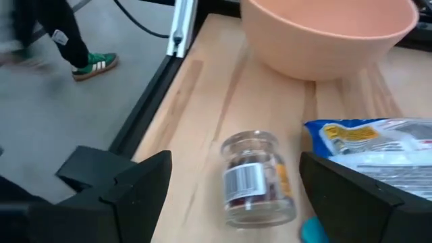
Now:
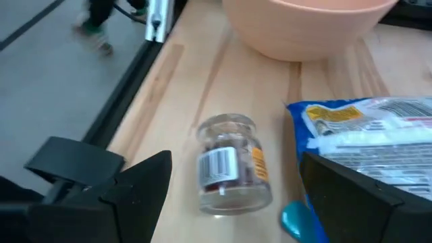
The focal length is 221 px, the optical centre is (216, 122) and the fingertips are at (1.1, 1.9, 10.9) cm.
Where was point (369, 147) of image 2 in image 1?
[389, 167]
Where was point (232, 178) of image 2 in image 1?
[260, 193]
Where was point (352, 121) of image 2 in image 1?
[369, 141]
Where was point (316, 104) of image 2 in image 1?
[333, 123]
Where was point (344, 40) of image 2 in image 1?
[360, 64]
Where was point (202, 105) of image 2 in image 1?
[222, 120]
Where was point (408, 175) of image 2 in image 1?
[427, 196]
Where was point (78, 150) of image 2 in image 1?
[105, 159]
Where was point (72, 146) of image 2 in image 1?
[99, 155]
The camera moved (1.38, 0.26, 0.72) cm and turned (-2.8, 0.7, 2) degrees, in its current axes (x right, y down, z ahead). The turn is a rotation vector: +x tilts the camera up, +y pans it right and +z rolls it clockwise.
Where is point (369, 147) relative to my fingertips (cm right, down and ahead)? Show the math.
In image 1: (389, 167)
Lens distortion: small
With the camera's turn undone = (389, 167) rotated by (2.8, -0.7, -2) degrees = (385, 150)
Shift in x = 385 - 369 = 16 px
Pixels from centre = 385 - 216 = 169 px
Depth = (focal length * move right - pixels from centre * move ahead) / shift = (221 * 1.38 - 169 * 0.72) / 16 = (304.98 - 121.68) / 16 = 183.3 / 16 = 11.5 cm
Right of the camera = (x - centre x) * depth / focal length = (369 - 216) * 11.5 / 221 = 8.0 cm
Down from the camera = (y - centre y) * depth / focal length = (147 - 122) * 11.5 / 221 = 1.3 cm
From the fingertips = (right, down, depth) - fingertips = (8.0, 1.3, 11.5) - (1.1, 1.9, 10.9) = (6.9, -0.6, 0.6) cm
Between the fingers? no
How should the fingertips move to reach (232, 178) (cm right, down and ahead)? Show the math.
In image 1: (260, 193)
Lens distortion: small
With the camera's turn undone = (260, 193) rotated by (2.8, -0.7, -2) degrees = (259, 180)
Shift in x = 259 - 232 = 27 px
Pixels from centre = 259 - 216 = 43 px
Depth = (focal length * move right - pixels from centre * move ahead) / shift = (221 * 1.38 - 43 * 0.72) / 27 = (304.98 - 30.96) / 27 = 274.02 / 27 = 10.1 cm
Right of the camera = (x - centre x) * depth / focal length = (232 - 216) * 10.1 / 221 = 0.7 cm
Down from the camera = (y - centre y) * depth / focal length = (178 - 122) * 10.1 / 221 = 2.6 cm
From the fingertips = (right, down, depth) - fingertips = (0.7, 2.6, 10.1) - (1.1, 1.9, 10.9) = (-0.4, 0.7, -0.8) cm
Between the fingers? yes
